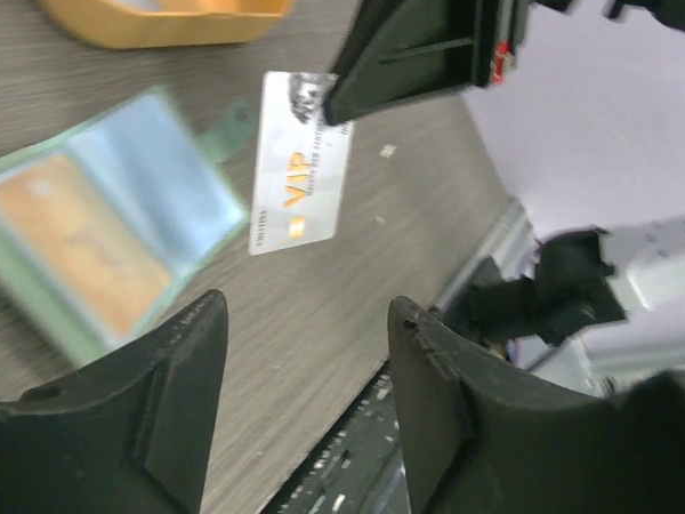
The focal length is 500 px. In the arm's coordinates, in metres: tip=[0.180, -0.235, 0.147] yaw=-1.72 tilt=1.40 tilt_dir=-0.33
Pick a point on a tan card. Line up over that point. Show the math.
Tan card: pixel (59, 216)
Going straight down, the gripper lands at: (104, 368)
Offset right in the image ≈ -0.040 m
Offset up in the image ≈ 0.060 m
Image right, in the arm's axes = (cos(yaw), sin(yaw)) = (cos(-1.72), sin(-1.72)) = (-0.149, -0.989)
Image up, in the arm's axes = (-sin(yaw), cos(yaw)) = (0.989, -0.149)
Move = offset right · image right + offset up · image up = -0.040 · (-0.149, -0.989) + 0.060 · (0.989, -0.149) = (0.065, 0.031) m
Goal = tip + move = (0.180, -0.235) + (0.065, 0.031) = (0.245, -0.204) m
Length of the move = √(0.065² + 0.031²) = 0.072 m
Lined up already (within 0.02 m)? 0.072 ≥ 0.02, so no
